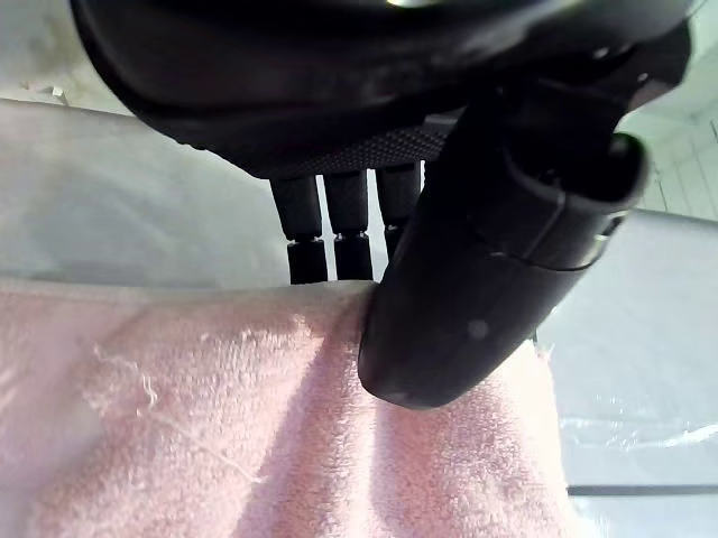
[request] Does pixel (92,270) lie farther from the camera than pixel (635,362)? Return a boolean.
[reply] False
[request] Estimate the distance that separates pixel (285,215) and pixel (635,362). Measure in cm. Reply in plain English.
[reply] Close to 30.9 cm.
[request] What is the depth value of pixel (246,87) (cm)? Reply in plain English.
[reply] Somewhere near 4.7 cm.
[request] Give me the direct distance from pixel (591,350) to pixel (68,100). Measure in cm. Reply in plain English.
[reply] ~41.0 cm
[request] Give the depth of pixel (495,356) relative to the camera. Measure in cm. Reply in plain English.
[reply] Somewhere near 5.9 cm.
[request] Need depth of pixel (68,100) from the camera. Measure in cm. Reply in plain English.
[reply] Roughly 20.9 cm from the viewpoint.
